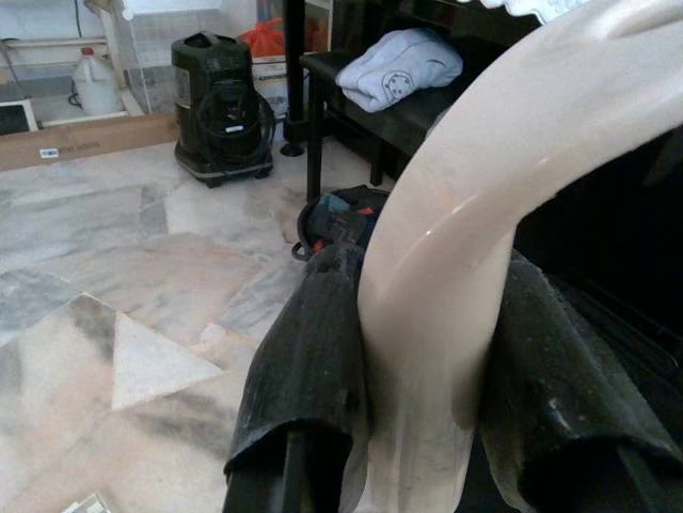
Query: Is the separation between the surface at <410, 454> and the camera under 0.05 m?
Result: No
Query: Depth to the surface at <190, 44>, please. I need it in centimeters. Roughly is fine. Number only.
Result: 127
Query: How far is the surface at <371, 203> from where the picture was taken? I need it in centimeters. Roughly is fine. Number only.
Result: 88
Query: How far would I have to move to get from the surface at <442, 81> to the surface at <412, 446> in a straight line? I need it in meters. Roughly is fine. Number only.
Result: 0.90
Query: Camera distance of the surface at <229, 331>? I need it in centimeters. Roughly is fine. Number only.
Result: 95
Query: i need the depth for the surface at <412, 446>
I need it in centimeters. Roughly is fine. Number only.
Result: 7
